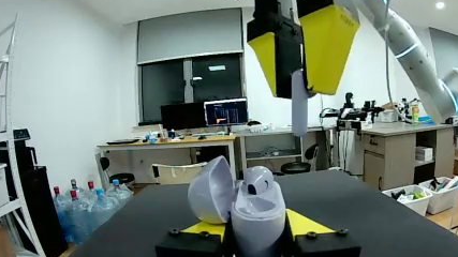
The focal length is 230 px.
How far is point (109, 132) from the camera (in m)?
2.52
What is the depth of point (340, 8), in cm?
8.3
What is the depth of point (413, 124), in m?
1.86
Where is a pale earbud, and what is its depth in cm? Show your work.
Position in the image: (298, 103)
Edges: (299, 70), (299, 136)
Span in the image = 136 - 70 = 66 px
True span: about 3.0 cm
Distance from the camera = focal length * true span / span in the image = 230 * 3.0 / 66 = 10.5 cm
